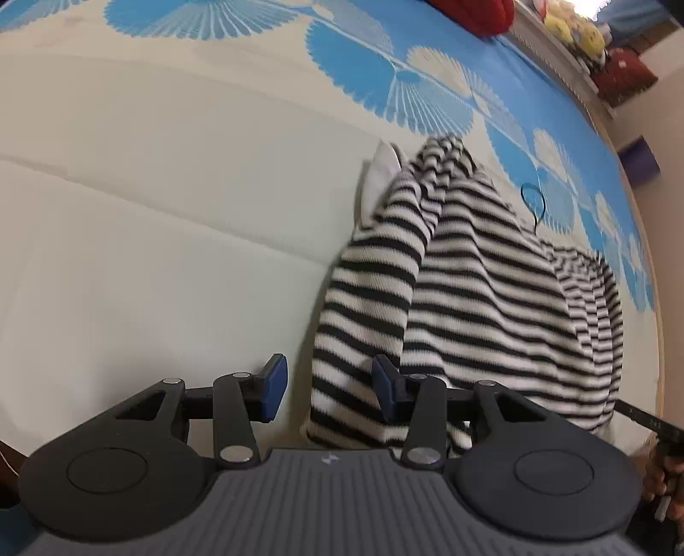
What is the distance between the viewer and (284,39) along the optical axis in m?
0.28

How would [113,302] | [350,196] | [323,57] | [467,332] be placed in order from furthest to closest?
[323,57], [350,196], [467,332], [113,302]

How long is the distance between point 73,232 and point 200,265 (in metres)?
0.10

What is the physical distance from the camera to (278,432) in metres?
0.18

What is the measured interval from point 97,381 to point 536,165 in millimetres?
641

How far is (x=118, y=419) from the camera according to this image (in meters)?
0.07

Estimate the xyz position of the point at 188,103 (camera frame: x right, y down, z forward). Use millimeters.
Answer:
(-120, -151, 214)

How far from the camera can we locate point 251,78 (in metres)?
0.25

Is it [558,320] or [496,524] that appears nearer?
[496,524]

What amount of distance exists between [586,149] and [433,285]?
97.3 cm

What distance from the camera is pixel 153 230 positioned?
0.18 meters

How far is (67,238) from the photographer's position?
0.505ft

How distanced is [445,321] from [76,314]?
0.24 metres

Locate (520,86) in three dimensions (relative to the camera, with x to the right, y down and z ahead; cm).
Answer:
(47.0, -49.8, 57.8)

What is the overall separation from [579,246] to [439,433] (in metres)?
0.57

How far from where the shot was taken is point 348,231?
0.24 m

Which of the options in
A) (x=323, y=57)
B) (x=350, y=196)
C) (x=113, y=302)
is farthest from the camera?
(x=323, y=57)

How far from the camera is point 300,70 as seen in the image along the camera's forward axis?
27.4 centimetres

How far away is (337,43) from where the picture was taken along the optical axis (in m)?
0.32

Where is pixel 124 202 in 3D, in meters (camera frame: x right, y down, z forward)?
(-0.141, -0.056, 0.177)

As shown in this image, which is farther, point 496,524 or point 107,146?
point 107,146

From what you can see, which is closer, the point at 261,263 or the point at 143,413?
the point at 143,413

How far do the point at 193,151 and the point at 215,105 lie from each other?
0.175ft
